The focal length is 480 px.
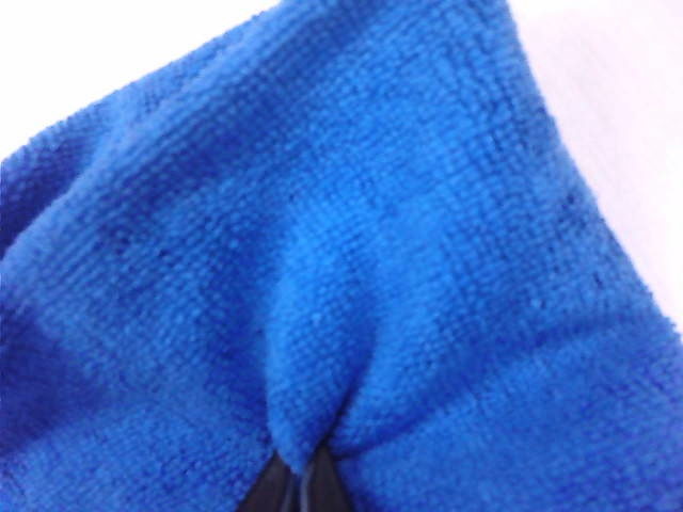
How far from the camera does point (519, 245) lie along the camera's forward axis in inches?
3.13

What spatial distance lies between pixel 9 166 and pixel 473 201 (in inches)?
3.21

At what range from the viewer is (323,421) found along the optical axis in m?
0.084

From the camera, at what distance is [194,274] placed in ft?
0.268

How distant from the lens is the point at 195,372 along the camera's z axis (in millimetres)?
86

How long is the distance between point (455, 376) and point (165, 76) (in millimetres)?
74

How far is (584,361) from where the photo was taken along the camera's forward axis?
8.6cm

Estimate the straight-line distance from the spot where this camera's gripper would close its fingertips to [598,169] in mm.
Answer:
82

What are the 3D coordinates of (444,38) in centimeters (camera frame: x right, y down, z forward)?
(1.5, -3.3, 7.4)

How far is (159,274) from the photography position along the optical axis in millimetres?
81

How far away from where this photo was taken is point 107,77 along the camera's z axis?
4.74 inches

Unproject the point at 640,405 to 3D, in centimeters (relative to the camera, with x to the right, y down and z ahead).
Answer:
(5.0, 2.6, 8.3)

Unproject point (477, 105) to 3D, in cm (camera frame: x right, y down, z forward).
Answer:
(2.0, -2.3, 7.5)

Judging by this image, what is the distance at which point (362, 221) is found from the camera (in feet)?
0.267

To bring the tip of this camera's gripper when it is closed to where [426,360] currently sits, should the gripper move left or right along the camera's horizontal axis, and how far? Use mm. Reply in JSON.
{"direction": "right", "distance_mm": 22}

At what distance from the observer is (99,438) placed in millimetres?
91

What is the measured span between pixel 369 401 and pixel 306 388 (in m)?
0.011

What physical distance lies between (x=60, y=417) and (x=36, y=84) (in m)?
0.084

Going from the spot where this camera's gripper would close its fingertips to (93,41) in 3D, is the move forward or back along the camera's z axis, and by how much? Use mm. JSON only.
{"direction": "forward", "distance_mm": 25}

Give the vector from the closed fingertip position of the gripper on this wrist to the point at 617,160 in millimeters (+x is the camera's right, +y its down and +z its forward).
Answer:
(65, -57, 5)

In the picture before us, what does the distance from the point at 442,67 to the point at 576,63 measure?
46mm

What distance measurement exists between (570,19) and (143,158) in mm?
91
